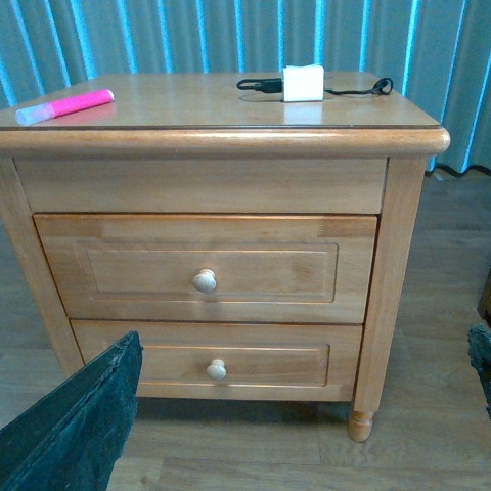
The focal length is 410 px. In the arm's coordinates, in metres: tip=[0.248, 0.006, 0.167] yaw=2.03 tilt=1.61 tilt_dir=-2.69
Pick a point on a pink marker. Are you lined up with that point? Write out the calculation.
Pink marker: at (64, 105)
Where the gripper would land if it went straight down: below the picture
Offset right in the picture: about -0.223 m
Offset up in the picture: about 0.372 m
Picture right, in the arm's axes = (cos(yaw), sin(yaw)) = (cos(2.03), sin(2.03)) = (-0.443, 0.896)
Picture up, in the arm's axes = (-sin(yaw), cos(yaw)) = (-0.896, -0.443)
Move = offset right * picture right + offset up * picture up = -0.223 * (-0.443, 0.896) + 0.372 * (-0.896, -0.443) = (-0.235, -0.365) m
Goal = tip + move = (0.248, 0.006) + (-0.235, -0.365) = (0.013, -0.359) m
Distance to move = sqrt((-0.235)^2 + (-0.365)^2) = 0.434 m
Lined up (within 0.02 m)? 0.434 >= 0.02, so no
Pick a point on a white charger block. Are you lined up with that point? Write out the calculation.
White charger block: at (304, 81)
Where the gripper would land if it went straight down: below the picture
Offset right in the picture: about 0.035 m
Offset up in the picture: about 0.418 m
Picture right, in the arm's axes = (cos(yaw), sin(yaw)) = (cos(2.03), sin(2.03)) = (-0.443, 0.896)
Picture up, in the arm's axes = (-sin(yaw), cos(yaw)) = (-0.896, -0.443)
Move = offset right * picture right + offset up * picture up = 0.035 * (-0.443, 0.896) + 0.418 * (-0.896, -0.443) = (-0.390, -0.154) m
Goal = tip + move = (0.248, 0.006) + (-0.390, -0.154) = (-0.142, -0.148) m
Distance to move = sqrt((-0.390)^2 + (-0.154)^2) = 0.419 m
Lined up (within 0.02 m)? 0.419 >= 0.02, so no
